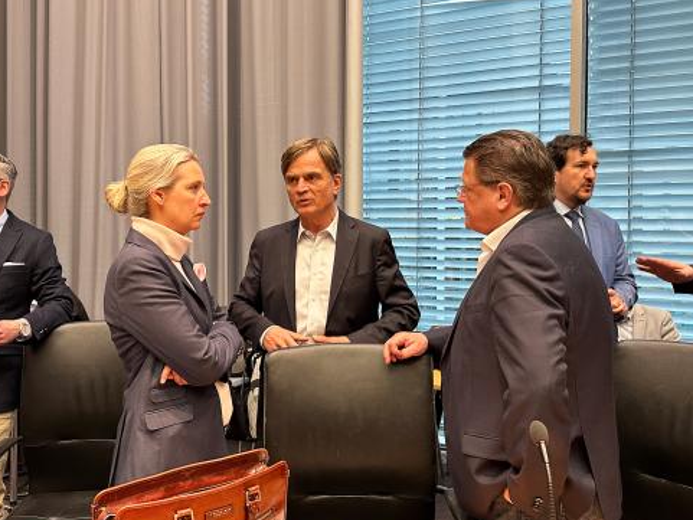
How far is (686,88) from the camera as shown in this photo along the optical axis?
3997 mm

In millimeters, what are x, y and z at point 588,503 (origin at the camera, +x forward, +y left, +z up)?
(1882, -517, -520)

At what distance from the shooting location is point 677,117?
402cm

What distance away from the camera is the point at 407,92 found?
461 centimetres

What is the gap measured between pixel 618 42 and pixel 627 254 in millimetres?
1006

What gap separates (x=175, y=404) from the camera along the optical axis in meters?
2.29

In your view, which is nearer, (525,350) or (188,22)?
(525,350)

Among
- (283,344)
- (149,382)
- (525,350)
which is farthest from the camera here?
(283,344)

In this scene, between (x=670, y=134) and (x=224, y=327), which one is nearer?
(x=224, y=327)

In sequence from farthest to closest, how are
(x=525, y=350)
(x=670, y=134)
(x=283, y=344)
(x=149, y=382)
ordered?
(x=670, y=134), (x=283, y=344), (x=149, y=382), (x=525, y=350)

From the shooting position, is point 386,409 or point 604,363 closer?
point 604,363

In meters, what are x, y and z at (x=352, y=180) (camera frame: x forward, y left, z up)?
(4.44, -0.03, 0.40)

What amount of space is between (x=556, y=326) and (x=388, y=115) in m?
2.98

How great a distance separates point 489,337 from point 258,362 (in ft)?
4.75

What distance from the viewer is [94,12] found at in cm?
454

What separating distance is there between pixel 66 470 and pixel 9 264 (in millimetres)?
824

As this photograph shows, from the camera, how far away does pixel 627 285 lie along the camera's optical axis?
142 inches

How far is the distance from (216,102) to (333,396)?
99.4 inches

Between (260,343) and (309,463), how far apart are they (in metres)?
0.71

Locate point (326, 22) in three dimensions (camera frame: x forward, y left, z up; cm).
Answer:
(433, 10, 118)

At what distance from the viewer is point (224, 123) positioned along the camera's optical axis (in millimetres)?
4426

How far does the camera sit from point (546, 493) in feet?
6.03

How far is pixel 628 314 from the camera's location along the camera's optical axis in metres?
3.63
